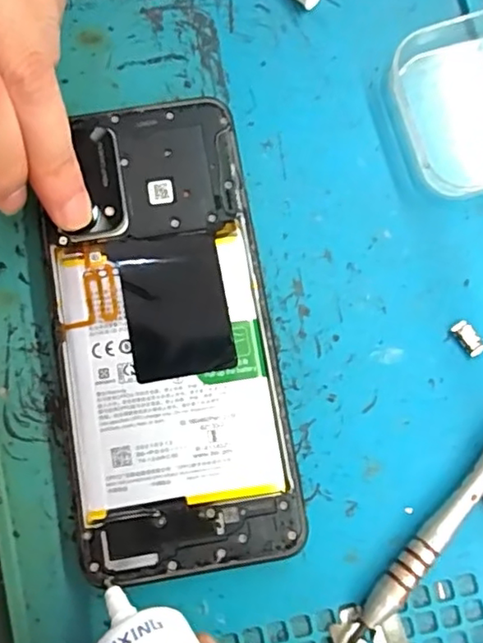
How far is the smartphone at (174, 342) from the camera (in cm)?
20.3
